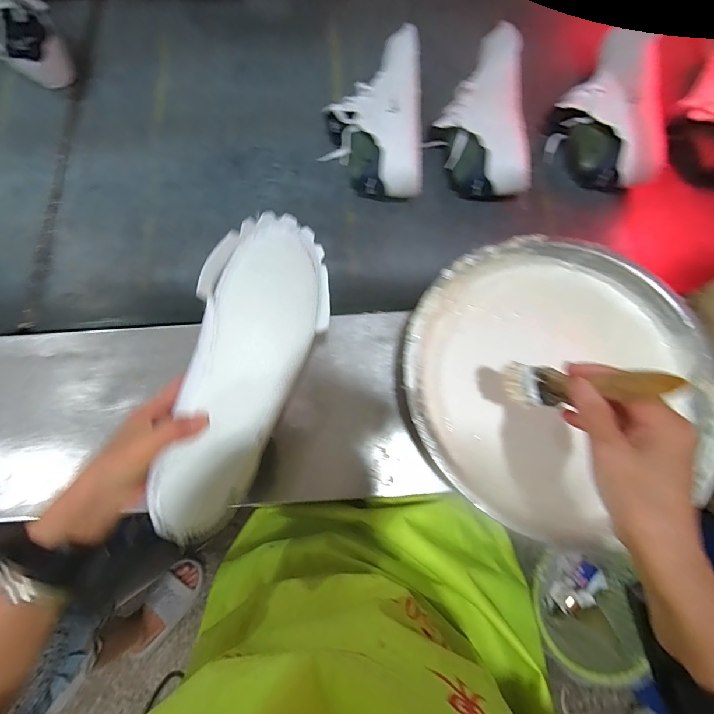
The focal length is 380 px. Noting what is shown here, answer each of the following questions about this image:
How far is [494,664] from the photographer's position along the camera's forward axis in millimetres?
385

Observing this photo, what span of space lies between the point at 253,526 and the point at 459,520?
0.301 metres

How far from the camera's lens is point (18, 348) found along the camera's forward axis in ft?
1.694

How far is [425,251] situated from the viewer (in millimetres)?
589

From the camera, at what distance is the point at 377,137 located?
0.550 m

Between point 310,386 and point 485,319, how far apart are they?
0.240m

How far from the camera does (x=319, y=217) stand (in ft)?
1.950

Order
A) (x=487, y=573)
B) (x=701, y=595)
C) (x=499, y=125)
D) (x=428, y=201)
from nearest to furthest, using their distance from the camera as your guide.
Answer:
(x=701, y=595) < (x=487, y=573) < (x=499, y=125) < (x=428, y=201)

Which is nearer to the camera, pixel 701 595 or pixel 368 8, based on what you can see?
pixel 701 595

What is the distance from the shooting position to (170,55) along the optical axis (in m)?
0.695

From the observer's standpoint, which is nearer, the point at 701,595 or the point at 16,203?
the point at 701,595

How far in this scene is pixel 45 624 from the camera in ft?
0.968

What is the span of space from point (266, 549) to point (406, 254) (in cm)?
46.2

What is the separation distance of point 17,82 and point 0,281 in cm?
39.3

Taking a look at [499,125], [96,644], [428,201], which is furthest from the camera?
[96,644]

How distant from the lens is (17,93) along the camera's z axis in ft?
2.192

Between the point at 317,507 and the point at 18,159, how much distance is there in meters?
0.759

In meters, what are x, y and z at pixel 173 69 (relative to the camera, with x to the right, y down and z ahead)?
(-0.339, -0.531, 0.687)

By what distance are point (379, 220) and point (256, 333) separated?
0.352 m

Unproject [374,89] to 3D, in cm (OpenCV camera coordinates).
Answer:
(2.7, -41.7, 57.8)

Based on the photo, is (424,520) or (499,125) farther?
(499,125)

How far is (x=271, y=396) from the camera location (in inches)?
13.63

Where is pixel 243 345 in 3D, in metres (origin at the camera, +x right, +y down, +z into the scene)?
(-0.103, -0.011, 0.341)
